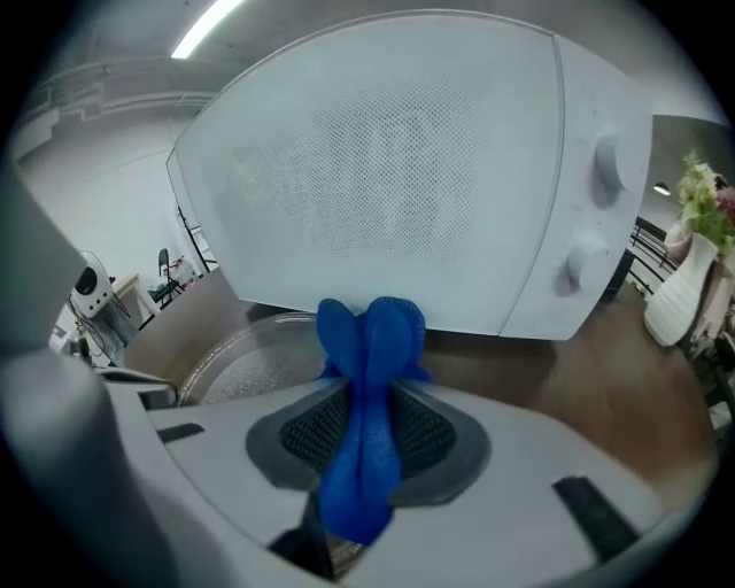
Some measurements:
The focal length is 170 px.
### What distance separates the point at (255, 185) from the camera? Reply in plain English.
The camera is 0.12 m from the point at (255, 185).

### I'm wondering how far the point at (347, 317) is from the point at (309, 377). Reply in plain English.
Around 0.08 m.

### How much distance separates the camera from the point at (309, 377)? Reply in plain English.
Its depth is about 0.15 m.

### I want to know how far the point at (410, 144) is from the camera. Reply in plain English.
Approximately 0.08 m.

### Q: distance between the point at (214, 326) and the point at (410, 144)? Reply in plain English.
It's about 0.34 m.

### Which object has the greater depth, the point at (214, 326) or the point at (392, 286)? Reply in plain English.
The point at (214, 326) is the more distant one.

